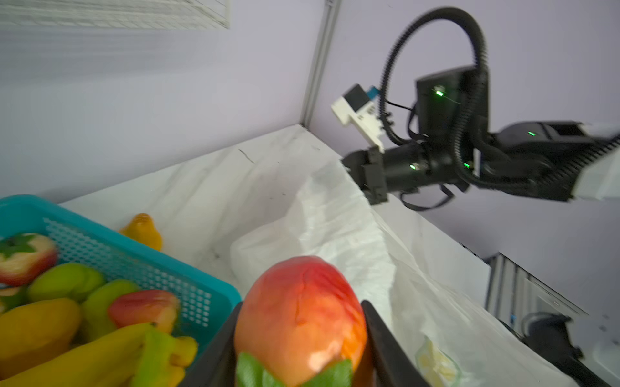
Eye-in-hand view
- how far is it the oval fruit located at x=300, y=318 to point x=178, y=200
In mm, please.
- 489 millimetres
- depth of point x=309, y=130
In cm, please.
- 87.2 centimetres
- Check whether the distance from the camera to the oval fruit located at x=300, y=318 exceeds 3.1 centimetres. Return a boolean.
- true
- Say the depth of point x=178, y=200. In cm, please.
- 47.0 centimetres
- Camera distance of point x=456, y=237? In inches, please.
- 25.8 inches
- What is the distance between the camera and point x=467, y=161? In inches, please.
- 9.7 inches
